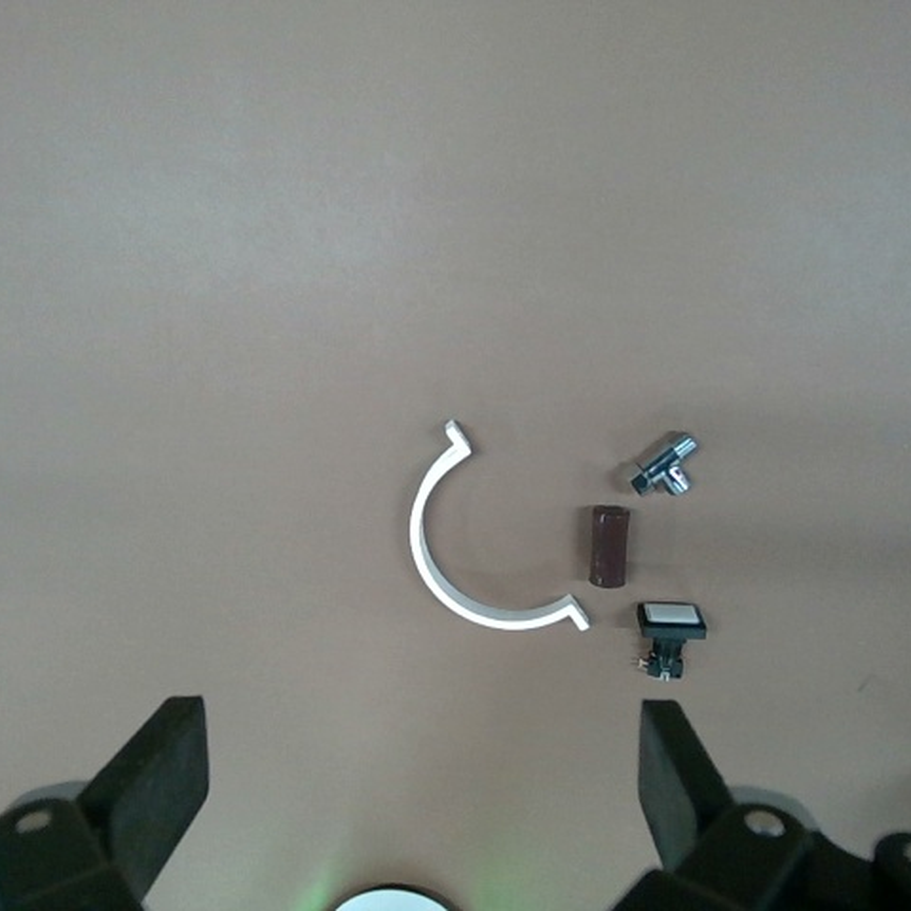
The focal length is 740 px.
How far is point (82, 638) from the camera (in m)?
0.640
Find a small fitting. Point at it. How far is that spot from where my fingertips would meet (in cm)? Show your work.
Where the fingertips would meet: at (422, 741), depth: about 16.4 cm
Small fitting: at (659, 473), depth: about 56.9 cm
Ahead = object depth - fingertip depth = 56.9 - 16.4 = 40.5 cm
Right of the fingertips: about 15.8 cm
Down from the fingertips: about -5.5 cm
Straight-line distance = sqrt(ahead^2 + right^2 + down^2) = sqrt(40.5^2 + 15.8^2 + (-5.5)^2) = 43.8 cm
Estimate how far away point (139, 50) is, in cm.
53.9
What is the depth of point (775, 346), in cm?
56.1
